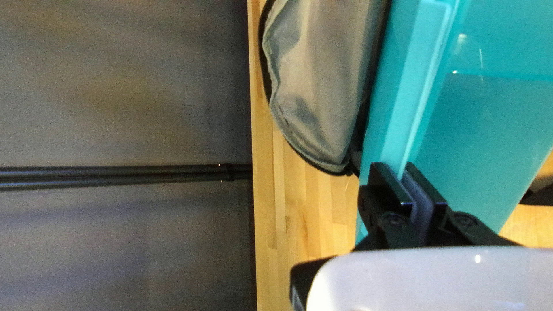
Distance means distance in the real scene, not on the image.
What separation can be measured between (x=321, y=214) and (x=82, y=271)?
1.529ft

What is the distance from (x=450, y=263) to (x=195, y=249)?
713 millimetres

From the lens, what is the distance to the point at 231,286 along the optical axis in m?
0.771

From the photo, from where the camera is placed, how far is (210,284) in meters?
0.738

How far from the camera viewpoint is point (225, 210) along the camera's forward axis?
0.780 meters

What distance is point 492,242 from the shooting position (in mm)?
102

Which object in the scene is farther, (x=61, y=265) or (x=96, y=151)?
(x=96, y=151)

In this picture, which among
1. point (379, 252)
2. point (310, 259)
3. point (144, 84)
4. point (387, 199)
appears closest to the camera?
point (379, 252)

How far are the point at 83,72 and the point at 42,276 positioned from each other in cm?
39.3

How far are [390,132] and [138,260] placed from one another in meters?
0.649

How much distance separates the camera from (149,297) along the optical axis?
64.6 centimetres

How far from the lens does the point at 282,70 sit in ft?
0.964

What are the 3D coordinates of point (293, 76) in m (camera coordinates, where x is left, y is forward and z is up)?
(-0.018, 0.294, 0.083)

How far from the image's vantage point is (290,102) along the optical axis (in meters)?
0.304

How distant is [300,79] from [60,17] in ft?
1.872

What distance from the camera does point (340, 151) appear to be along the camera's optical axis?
31.3cm

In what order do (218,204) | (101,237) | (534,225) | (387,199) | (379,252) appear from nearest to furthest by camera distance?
(379,252) → (387,199) → (534,225) → (101,237) → (218,204)

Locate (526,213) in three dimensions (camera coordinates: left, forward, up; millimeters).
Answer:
(-248, 299, -51)

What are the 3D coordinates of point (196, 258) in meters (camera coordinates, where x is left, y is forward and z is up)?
(0.186, 0.724, -0.231)

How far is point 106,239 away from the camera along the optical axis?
0.612m

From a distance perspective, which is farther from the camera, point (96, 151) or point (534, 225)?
point (96, 151)

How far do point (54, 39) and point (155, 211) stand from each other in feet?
1.283

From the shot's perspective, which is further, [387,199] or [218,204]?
[218,204]
